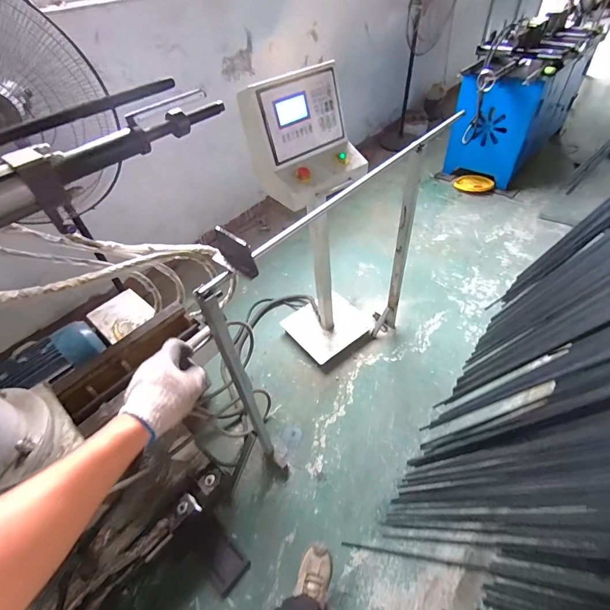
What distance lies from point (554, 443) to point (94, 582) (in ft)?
4.231

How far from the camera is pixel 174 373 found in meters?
0.472

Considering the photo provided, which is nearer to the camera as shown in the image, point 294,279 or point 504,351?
point 504,351

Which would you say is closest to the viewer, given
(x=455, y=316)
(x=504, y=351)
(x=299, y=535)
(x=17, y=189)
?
(x=17, y=189)

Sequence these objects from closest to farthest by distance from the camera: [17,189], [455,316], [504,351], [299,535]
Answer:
[17,189] → [504,351] → [299,535] → [455,316]

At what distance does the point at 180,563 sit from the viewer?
1.265 meters

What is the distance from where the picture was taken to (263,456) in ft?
4.841

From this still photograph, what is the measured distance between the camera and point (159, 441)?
50.01 inches

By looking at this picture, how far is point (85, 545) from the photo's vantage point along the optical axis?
114.3 cm

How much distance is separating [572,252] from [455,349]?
2.536ft

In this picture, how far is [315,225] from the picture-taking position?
1484 millimetres

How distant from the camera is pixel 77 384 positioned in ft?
3.744

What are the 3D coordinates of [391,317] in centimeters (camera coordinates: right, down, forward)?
(46.7, 7.0, 183.0)

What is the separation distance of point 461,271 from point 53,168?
2.140 m

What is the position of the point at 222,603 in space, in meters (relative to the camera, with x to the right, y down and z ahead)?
(-0.288, 1.047, 1.185)

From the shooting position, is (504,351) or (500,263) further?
(500,263)

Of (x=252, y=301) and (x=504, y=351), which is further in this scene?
(x=252, y=301)

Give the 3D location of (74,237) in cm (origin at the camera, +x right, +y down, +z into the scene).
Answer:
(-58.1, -17.0, 85.4)

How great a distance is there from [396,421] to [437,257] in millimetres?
1238

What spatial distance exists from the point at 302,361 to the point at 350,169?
3.263 feet

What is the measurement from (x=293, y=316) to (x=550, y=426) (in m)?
1.487

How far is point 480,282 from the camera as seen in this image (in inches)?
84.27

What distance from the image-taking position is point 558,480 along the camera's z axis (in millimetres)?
513
